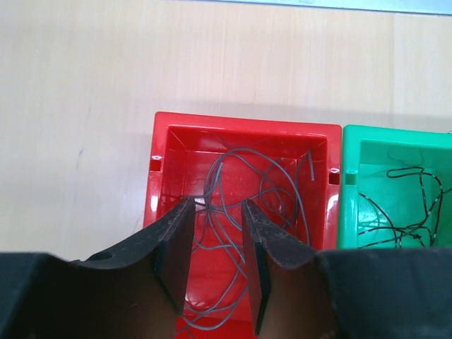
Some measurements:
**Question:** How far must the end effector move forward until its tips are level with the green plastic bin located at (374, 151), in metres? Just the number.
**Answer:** 0.052

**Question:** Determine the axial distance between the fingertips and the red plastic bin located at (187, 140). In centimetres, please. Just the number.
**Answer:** 6.9

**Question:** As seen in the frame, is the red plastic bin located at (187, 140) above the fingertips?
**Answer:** Yes.

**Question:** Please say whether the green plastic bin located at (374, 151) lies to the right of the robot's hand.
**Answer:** Yes.

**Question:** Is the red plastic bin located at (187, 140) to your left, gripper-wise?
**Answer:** Yes.

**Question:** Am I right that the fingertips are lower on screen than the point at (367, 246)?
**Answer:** No.

